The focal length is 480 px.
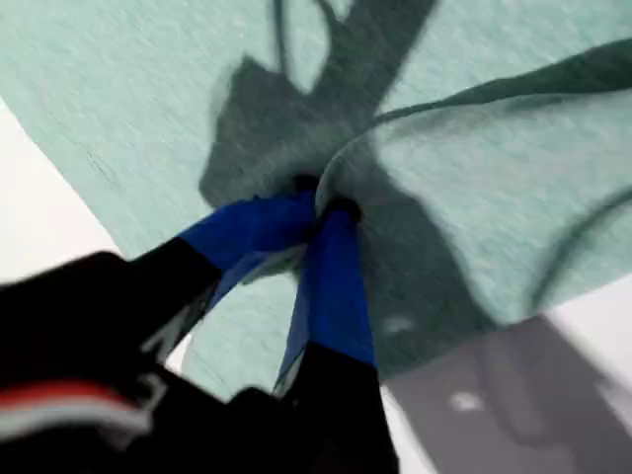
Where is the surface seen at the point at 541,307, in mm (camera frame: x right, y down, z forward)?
(60, 18, 127)

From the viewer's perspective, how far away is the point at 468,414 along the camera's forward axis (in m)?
0.158

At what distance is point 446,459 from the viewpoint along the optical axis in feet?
0.557

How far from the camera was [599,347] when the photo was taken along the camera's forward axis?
128 mm

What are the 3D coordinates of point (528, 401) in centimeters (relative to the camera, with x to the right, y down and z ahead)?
(6.4, 4.9, 14.6)

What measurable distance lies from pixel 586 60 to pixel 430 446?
5.13 inches

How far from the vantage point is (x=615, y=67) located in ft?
0.347

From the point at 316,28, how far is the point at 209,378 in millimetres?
159

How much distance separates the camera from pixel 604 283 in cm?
12.0

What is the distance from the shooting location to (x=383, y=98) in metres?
0.132

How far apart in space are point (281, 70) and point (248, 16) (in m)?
0.017

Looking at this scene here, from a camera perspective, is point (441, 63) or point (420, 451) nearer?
point (441, 63)

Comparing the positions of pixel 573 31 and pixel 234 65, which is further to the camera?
pixel 234 65

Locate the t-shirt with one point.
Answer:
(128, 99)

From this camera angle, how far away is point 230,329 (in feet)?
0.652

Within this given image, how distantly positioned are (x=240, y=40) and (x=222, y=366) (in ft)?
0.447

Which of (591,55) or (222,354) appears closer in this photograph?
(591,55)

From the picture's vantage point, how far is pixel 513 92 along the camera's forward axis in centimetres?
11.6
